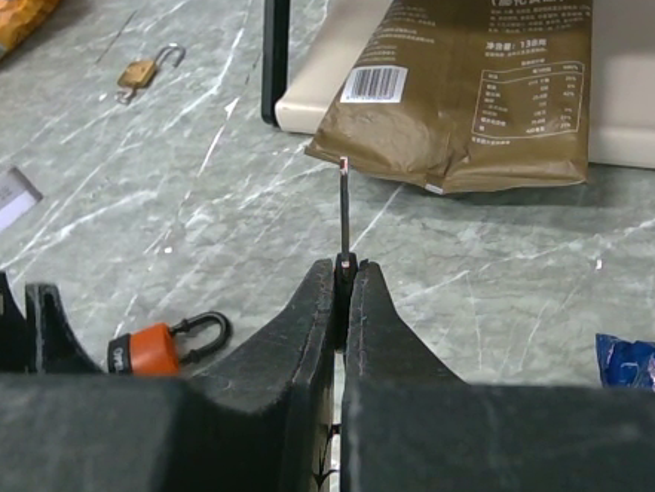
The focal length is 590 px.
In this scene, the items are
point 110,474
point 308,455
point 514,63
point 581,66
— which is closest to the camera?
point 110,474

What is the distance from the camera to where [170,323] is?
0.45m

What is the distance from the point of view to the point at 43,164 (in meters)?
0.61

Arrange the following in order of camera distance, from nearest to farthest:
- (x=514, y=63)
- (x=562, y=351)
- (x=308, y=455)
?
(x=308, y=455) < (x=562, y=351) < (x=514, y=63)

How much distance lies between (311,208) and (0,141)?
41.3 cm

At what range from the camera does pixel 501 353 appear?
35.5 cm

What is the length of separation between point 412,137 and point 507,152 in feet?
0.22

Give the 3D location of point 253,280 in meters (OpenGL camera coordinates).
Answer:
(-0.055, -0.025, -0.446)

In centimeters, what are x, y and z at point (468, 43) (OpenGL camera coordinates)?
(10.7, 15.3, -42.6)

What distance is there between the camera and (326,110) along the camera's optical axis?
481 mm

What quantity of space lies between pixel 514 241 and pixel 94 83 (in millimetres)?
515

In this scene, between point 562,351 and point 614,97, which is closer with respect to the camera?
point 562,351

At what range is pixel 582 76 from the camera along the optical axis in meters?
0.38

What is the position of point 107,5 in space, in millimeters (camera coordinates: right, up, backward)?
(-290, 318, -766)

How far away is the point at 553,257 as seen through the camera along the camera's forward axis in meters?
0.38

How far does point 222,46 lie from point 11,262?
298mm

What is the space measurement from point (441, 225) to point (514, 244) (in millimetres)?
54

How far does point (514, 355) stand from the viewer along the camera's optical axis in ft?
1.15

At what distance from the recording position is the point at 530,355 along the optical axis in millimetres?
348

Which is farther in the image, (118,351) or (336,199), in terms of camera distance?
(336,199)

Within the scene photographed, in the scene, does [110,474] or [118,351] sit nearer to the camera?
[110,474]

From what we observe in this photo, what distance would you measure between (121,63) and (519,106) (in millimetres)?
481

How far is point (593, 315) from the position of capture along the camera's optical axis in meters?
0.35
